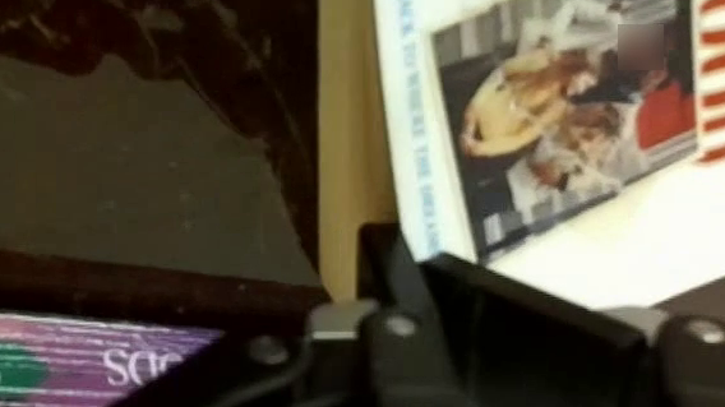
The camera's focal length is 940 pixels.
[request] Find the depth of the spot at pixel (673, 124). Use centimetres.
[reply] 20.7 cm.
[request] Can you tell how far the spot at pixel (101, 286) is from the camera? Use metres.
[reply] Somewhere near 0.195 m.
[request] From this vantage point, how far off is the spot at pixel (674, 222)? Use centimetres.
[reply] The depth is 22.0 cm.
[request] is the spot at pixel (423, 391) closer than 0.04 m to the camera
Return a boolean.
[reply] False
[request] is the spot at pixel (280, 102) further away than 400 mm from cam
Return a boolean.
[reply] False
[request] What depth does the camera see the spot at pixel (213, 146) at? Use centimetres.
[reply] Around 18.7 cm.
